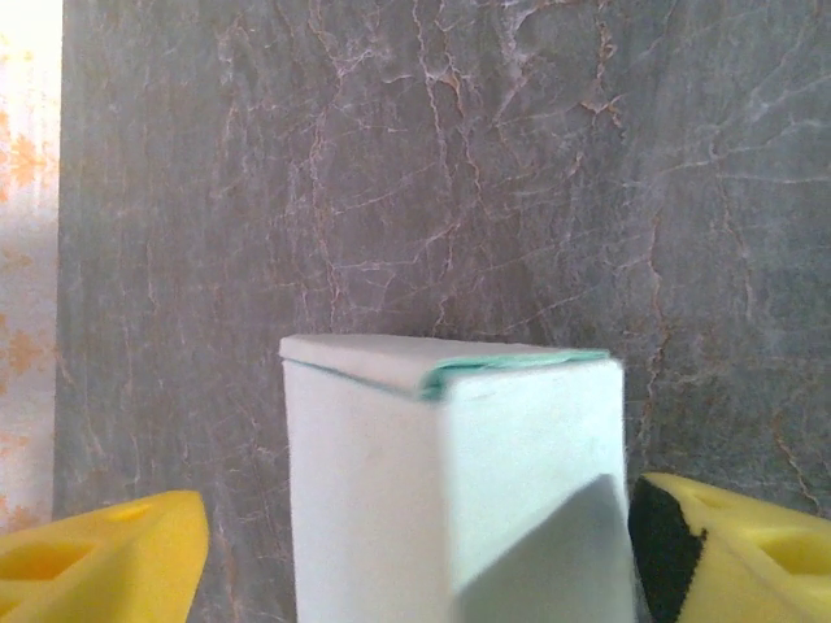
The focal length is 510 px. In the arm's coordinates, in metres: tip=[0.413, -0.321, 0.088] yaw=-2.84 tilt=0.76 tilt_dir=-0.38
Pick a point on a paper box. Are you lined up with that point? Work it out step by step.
Paper box: at (442, 480)
Spot straight below the gripper: (415, 501)
Gap right in the image ≈ 0.009 m
Gap up in the image ≈ 0.008 m
Image right, in the arm's axes = (cos(yaw), sin(yaw)) = (cos(-2.84), sin(-2.84)) = (-0.955, -0.297)
Image up, in the arm's axes = (-sin(yaw), cos(yaw)) = (0.297, -0.955)
Move = gap right · image right + gap up · image up = 0.009 · (-0.955, -0.297) + 0.008 · (0.297, -0.955) = (-0.006, -0.010) m
New position = tip + move = (0.413, -0.321) + (-0.006, -0.010) = (0.407, -0.331) m
Distance to move = √((-0.006)² + (-0.010)²) = 0.012 m
Lined up (within 0.02 m)? 0.012 < 0.02, so yes
